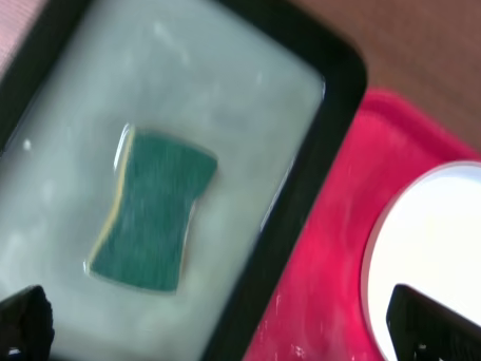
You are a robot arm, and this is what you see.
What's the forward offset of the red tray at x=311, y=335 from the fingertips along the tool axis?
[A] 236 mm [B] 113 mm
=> B
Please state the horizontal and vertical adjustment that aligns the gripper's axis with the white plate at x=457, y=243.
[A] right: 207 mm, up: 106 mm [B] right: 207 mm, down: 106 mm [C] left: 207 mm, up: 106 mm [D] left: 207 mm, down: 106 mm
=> B
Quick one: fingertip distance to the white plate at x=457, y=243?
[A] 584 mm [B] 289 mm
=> B
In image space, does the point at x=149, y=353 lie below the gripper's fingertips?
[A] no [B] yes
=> B
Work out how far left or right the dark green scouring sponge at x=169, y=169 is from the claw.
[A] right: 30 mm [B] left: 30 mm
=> B
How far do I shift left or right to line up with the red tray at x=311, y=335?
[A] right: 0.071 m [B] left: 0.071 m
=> A
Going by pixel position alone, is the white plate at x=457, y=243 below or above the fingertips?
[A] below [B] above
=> B
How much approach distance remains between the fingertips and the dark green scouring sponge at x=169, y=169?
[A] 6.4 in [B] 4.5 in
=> B
